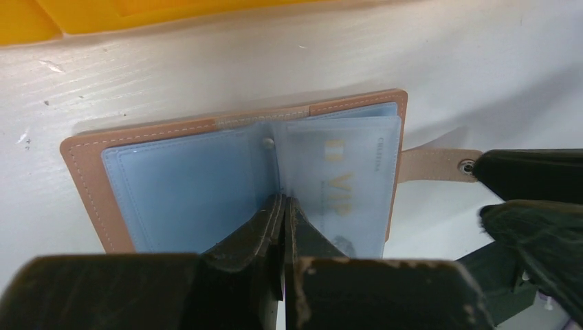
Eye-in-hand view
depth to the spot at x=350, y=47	143 millimeters
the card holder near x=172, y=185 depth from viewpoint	131 millimeters
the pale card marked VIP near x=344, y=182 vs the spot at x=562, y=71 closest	the pale card marked VIP near x=344, y=182
